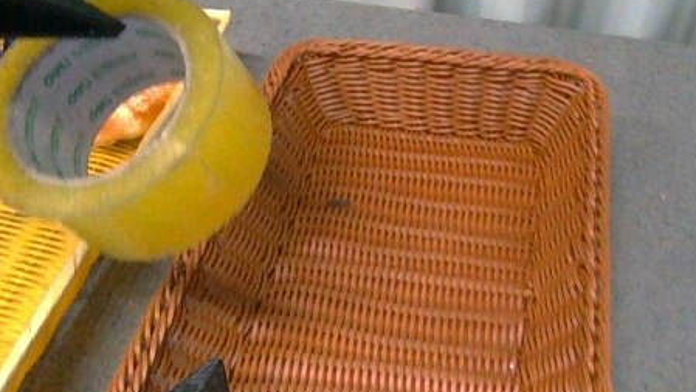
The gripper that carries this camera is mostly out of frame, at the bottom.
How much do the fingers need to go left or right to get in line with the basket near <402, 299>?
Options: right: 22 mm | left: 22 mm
left: 22 mm
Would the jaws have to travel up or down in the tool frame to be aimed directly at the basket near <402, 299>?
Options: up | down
down
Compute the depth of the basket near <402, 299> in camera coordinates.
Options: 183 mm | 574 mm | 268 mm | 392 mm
392 mm
